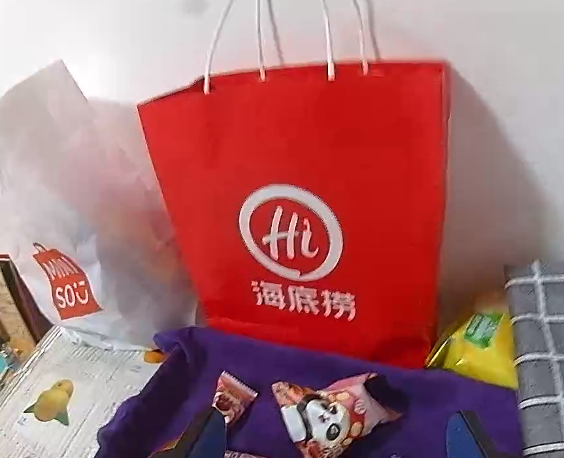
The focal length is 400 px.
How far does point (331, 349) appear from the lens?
35.7 centimetres

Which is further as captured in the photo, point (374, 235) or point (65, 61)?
point (65, 61)

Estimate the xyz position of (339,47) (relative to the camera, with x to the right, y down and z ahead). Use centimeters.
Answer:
(4.4, -16.0, 32.4)

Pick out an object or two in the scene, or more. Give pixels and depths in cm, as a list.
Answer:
- red bag (302, 206): 29.2 cm

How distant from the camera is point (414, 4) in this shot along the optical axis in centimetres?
28.2

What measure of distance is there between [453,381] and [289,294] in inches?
6.33

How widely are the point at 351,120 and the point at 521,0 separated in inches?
7.28

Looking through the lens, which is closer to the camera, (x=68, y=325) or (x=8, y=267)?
(x=68, y=325)

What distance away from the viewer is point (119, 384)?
0.403 metres

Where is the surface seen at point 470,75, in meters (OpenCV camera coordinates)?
(0.150, -0.136, 0.296)

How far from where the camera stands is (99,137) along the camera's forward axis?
36.3 cm

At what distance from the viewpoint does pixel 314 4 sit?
1.017 feet

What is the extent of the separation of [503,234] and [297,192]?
214 millimetres

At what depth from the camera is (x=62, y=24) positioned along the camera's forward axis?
39.5cm

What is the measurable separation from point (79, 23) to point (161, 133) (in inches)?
9.56

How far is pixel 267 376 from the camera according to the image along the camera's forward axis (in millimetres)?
368

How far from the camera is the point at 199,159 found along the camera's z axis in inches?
11.96

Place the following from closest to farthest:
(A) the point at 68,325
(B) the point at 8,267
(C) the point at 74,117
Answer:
(C) the point at 74,117 < (A) the point at 68,325 < (B) the point at 8,267
